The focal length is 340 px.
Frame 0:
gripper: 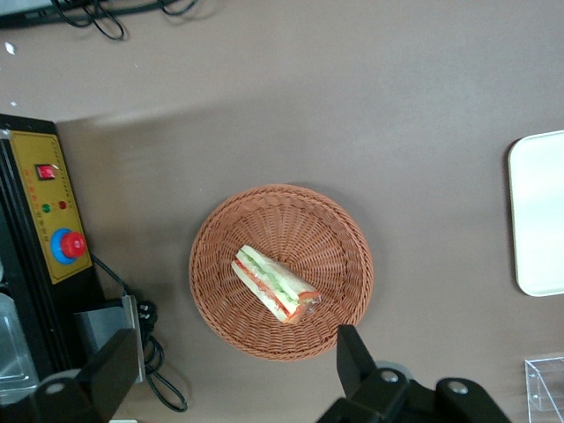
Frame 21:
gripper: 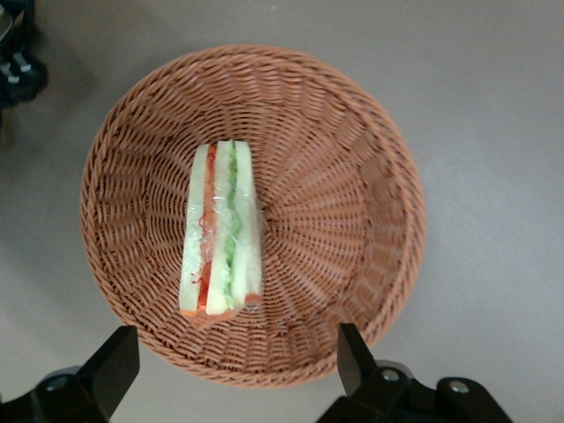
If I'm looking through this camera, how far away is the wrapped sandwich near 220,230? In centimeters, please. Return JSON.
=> {"result_cm": 24.5}
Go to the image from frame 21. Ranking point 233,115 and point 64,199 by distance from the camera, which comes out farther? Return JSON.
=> {"result": "point 64,199"}
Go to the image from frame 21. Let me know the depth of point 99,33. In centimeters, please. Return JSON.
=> {"result_cm": 31.9}
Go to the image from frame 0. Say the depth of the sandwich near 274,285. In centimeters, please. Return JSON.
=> {"result_cm": 49.8}
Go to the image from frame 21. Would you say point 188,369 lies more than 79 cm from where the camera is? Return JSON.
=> {"result": false}
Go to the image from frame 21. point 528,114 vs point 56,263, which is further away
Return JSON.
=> {"result": "point 56,263"}
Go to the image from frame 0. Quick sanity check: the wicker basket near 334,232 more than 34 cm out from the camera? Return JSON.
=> {"result": true}
